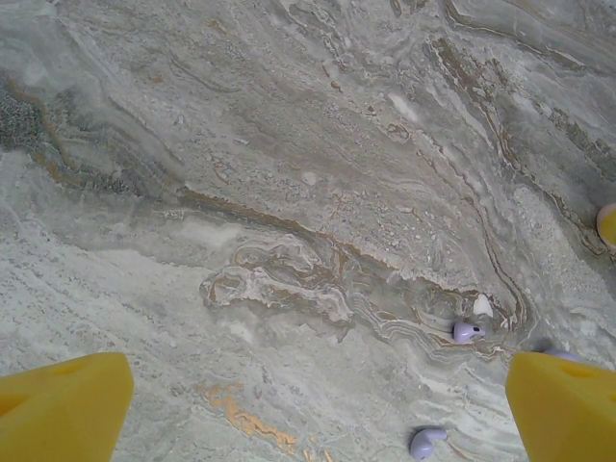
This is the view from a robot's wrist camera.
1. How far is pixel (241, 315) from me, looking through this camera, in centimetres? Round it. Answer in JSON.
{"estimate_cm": 24}
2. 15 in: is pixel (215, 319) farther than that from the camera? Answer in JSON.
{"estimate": false}
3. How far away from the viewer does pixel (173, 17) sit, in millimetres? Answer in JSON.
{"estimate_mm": 255}
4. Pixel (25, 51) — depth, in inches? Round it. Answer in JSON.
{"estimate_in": 9}
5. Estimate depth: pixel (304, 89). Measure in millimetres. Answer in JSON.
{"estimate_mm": 285}
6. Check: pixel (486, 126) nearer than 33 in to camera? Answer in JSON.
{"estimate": true}
